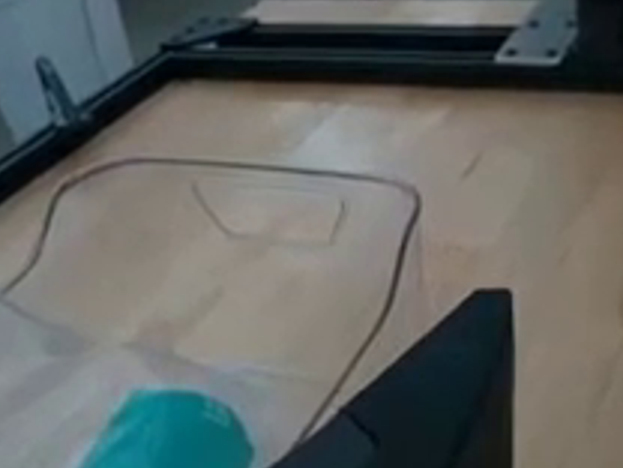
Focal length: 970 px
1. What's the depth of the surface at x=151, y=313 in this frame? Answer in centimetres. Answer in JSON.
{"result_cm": 55.0}
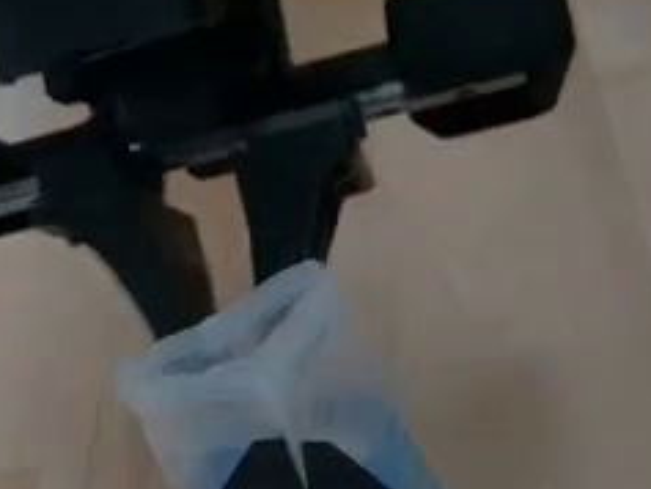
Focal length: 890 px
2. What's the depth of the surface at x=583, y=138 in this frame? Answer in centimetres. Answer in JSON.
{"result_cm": 34.9}
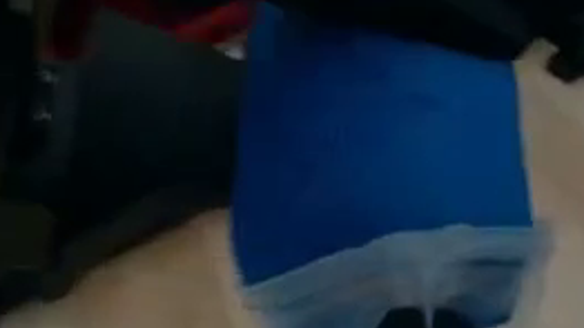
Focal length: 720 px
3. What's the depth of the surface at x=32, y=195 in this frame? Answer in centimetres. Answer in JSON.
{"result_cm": 13.2}
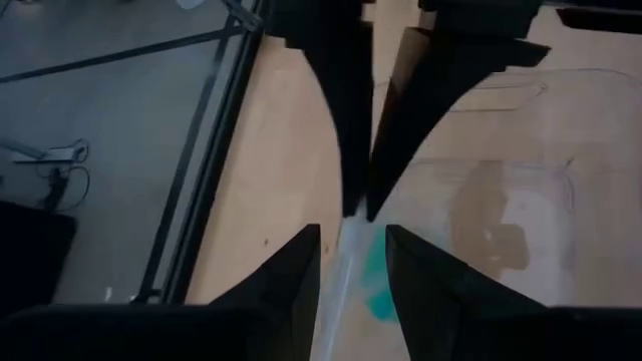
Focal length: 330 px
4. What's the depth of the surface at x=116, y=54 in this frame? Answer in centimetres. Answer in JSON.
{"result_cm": 242.5}
